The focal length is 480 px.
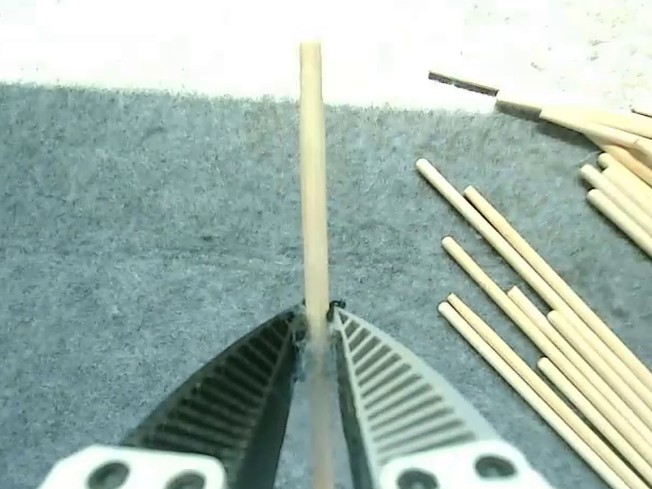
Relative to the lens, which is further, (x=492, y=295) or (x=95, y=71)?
(x=95, y=71)

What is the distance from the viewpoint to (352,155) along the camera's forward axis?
24.1cm

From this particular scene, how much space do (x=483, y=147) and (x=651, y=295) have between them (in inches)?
3.93

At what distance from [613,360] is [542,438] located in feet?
0.152

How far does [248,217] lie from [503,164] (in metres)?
0.127

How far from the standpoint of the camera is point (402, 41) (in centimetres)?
24.1

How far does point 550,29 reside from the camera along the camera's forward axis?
0.231 meters

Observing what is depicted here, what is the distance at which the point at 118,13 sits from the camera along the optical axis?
0.268 meters

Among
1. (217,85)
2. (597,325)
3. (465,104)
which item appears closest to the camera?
(597,325)

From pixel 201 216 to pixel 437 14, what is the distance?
0.511ft

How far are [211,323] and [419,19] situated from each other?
0.605ft

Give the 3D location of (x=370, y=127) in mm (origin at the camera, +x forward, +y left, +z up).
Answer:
(240, -22, 58)

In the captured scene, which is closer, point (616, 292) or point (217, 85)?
point (616, 292)

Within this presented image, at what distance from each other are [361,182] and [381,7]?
0.089m

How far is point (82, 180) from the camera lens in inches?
10.38

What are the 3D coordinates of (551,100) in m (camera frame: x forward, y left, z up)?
(0.222, -0.103, 0.066)

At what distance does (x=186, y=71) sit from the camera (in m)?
0.259

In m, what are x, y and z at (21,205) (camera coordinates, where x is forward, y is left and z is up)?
(0.269, 0.169, 0.022)

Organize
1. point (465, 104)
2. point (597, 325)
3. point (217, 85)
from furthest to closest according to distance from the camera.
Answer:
1. point (217, 85)
2. point (465, 104)
3. point (597, 325)

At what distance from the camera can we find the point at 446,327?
22.7cm

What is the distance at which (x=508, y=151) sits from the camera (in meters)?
0.229

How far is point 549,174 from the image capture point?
226 mm

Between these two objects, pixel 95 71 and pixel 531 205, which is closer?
pixel 531 205
